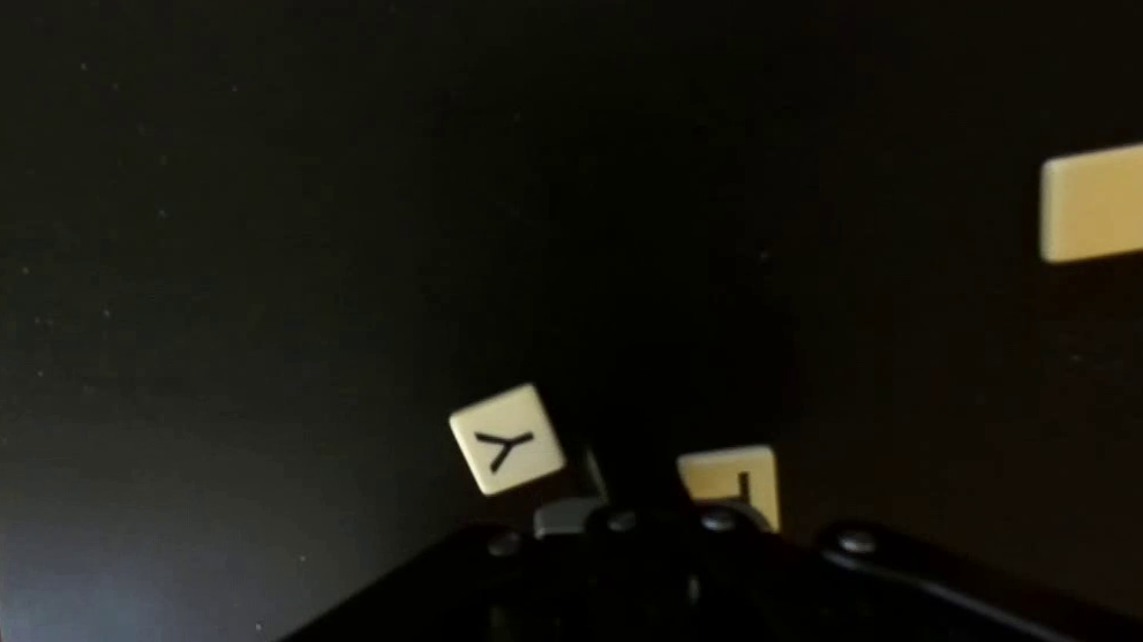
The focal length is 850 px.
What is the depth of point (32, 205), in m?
0.169
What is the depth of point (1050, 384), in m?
0.167
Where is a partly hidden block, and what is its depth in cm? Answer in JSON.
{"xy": [731, 480], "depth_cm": 17.6}
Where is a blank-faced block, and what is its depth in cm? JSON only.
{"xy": [1104, 201], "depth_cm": 15.5}
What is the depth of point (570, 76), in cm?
15.5
